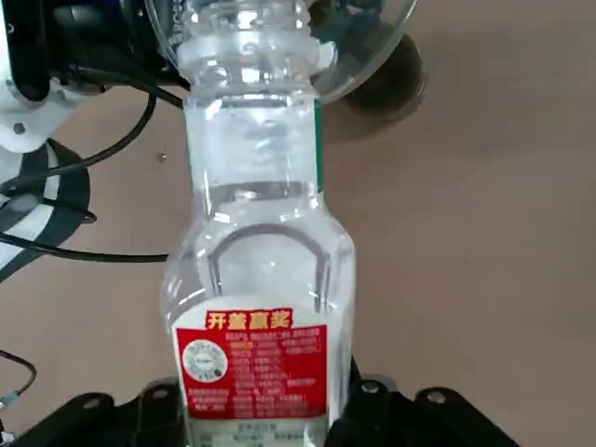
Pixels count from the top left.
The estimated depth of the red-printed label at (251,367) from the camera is 0.096 m.
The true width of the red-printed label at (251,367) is 0.039 m.
